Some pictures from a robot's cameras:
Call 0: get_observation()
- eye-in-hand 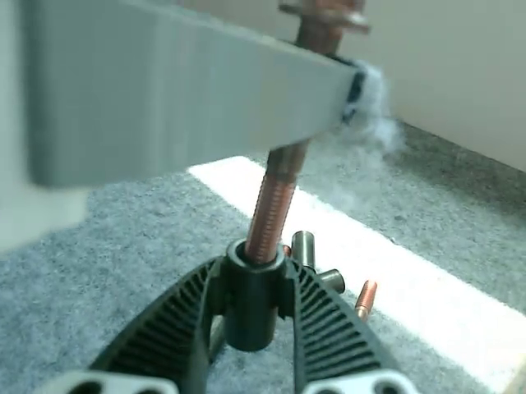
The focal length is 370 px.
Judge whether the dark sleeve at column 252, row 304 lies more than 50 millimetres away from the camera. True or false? true
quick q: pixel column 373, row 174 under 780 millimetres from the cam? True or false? true
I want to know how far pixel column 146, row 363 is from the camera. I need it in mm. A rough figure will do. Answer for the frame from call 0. 79
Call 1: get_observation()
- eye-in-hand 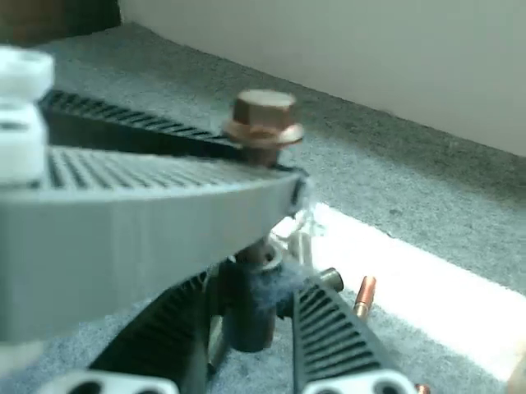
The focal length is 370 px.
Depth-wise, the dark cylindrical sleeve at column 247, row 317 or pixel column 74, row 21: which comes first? dark cylindrical sleeve at column 247, row 317
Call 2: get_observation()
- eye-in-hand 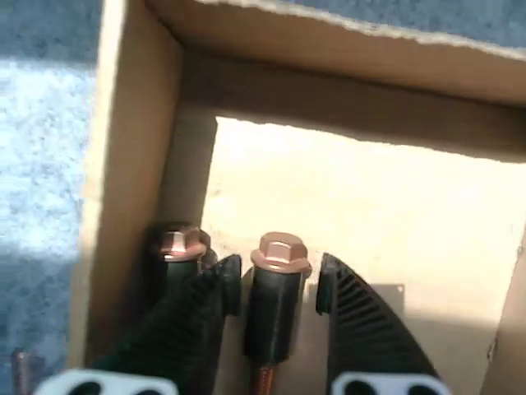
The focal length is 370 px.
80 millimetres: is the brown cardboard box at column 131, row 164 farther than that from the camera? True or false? true
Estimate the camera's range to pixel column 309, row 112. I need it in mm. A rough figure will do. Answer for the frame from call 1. 456
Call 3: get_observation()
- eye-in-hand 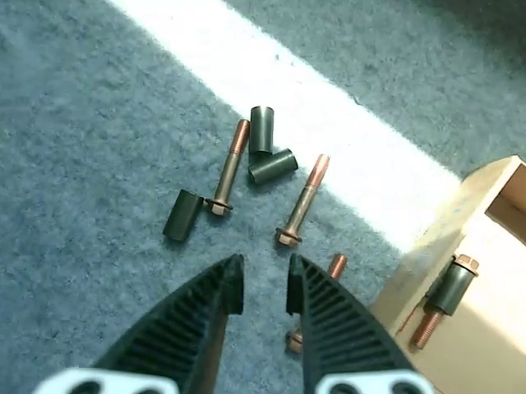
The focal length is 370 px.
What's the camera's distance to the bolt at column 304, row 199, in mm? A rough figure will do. 269
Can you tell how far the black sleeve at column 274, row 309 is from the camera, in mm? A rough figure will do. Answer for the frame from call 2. 117
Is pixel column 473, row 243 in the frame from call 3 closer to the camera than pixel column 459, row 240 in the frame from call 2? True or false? false
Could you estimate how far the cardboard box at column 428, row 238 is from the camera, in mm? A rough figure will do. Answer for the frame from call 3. 269
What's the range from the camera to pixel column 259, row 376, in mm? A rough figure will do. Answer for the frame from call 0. 206
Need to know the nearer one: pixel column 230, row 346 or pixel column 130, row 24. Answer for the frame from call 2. pixel column 130, row 24
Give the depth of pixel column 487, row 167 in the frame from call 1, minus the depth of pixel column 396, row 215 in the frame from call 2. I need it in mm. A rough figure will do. 237
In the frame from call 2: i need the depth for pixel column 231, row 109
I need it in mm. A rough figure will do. 135
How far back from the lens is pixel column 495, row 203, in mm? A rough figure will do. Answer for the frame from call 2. 143
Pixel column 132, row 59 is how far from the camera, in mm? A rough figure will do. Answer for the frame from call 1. 556
